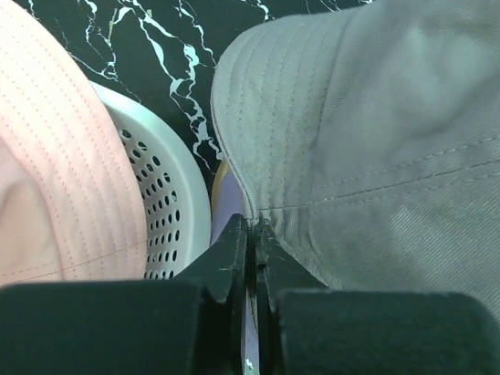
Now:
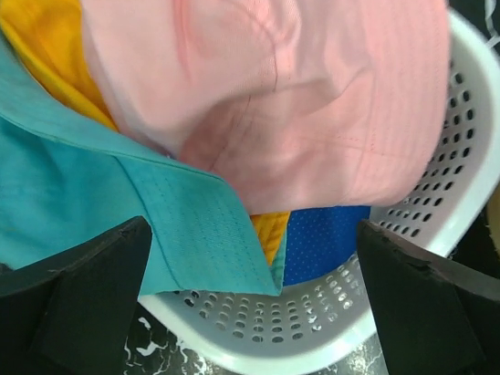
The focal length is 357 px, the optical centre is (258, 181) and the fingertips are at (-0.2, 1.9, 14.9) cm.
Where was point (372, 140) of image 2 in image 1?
[69, 253]
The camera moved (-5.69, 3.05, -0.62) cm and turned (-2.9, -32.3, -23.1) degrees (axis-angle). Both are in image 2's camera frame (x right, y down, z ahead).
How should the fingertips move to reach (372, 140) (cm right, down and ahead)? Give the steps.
In image 1: (69, 253)
Lens distortion: small
With the camera's turn undone = (69, 253) rotated by (2.9, 32.3, 23.1) degrees = (273, 195)
Parallax in x = 273 − 372 = -99 px
Pixels from centre = 273 − 258 = 15 px
Depth = (focal length × move right − pixels from centre × move ahead) / parallax = (357 × (-5.69) − 15 × (-0.62)) / (-99) = (-2031.33 − (-9.3)) / (-99) = -2022.03 / (-99) = 20.4 cm
Right of the camera = (x − centre x) × depth / focal length = (372 − 258) × 20.4 / 357 = 6.5 cm
Down from the camera = (y − centre y) × depth / focal length = (140 − 181) × 20.4 / 357 = -2.3 cm
Offset = (right, down, depth) − fingertips = (6.5, -2.3, 20.4) − (-0.2, 1.9, 14.9) = (6.7, -4.2, 5.5) cm
Between the fingers? no
